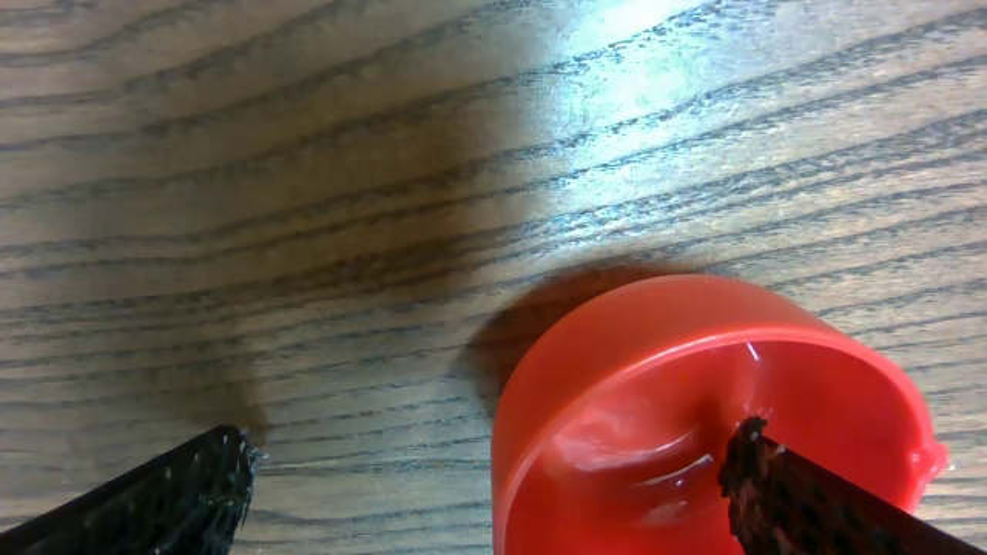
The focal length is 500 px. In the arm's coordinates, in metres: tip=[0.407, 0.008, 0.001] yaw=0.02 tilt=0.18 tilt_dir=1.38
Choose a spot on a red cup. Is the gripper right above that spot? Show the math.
Red cup: at (583, 494)
Spot straight below the gripper: (489, 434)
Offset right in the picture ≈ 0.019 m
Offset up in the picture ≈ -0.011 m
Picture right, in the arm's axes = (cos(yaw), sin(yaw)) = (cos(0.02), sin(0.02)) = (1.000, 0.020)
Picture up, in the arm's axes = (-sin(yaw), cos(yaw)) = (-0.020, 1.000)
Move = offset right × picture right + offset up × picture up = 0.019 × (1.000, 0.020) + (-0.011) × (-0.020, 1.000) = (0.019, -0.011) m
Goal = tip + move = (0.407, 0.008) + (0.019, -0.011) = (0.426, -0.003) m
Length of the move = √(0.019² + (-0.011)²) = 0.022 m
Lined up (within 0.02 m)? 0.022 ≥ 0.02, so no
